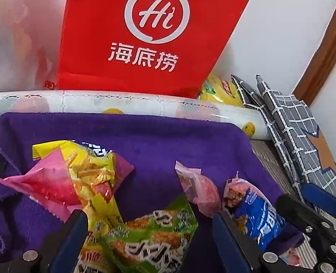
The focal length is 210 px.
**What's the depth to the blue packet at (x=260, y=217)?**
6.5 inches

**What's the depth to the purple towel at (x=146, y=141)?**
10.7 inches

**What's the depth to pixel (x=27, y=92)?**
8.0 inches

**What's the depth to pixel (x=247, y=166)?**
11.6 inches

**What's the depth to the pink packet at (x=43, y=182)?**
5.0 inches

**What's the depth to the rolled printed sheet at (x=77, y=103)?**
8.9 inches

